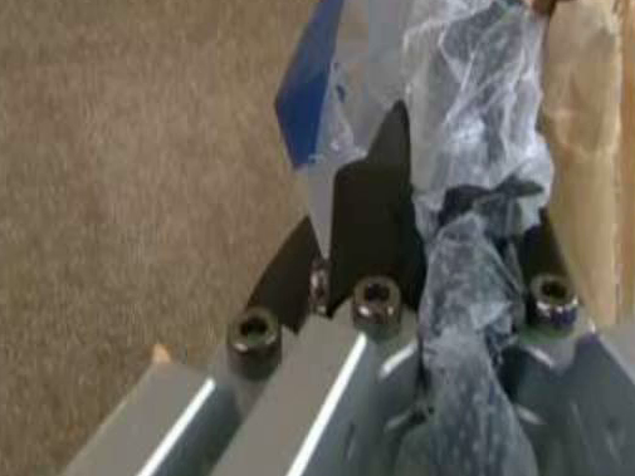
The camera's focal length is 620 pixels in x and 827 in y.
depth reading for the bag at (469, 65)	112 millimeters
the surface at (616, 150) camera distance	109 millimeters
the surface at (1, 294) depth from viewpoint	392 millimeters
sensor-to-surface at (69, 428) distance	380 millimeters
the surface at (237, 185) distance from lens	477 millimeters
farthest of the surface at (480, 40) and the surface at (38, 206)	The surface at (38, 206)
